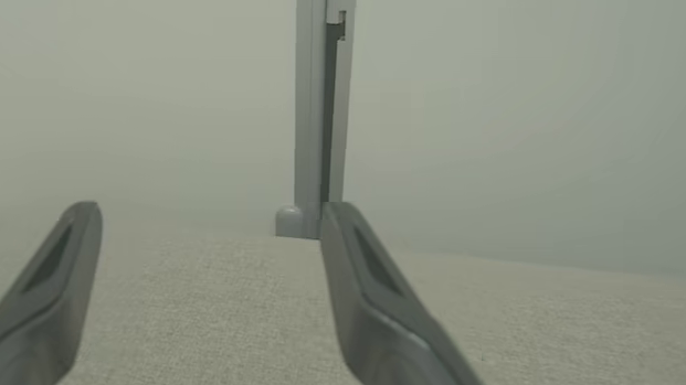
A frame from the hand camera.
> Could you tell me how far apart the spot at (584, 84) and the spot at (453, 277) really are?
They're about 14.5 in apart.
> Could you tell me how far apart the spot at (266, 71) and the spot at (45, 360) really are?
They're about 25.2 in apart.
> Could you tell me how far apart the spot at (361, 321) and the spot at (479, 100) really are?
They're about 24.8 in apart.
> what is distance of the spot at (266, 71) to the camera
The spot at (266, 71) sits about 26.9 in away.
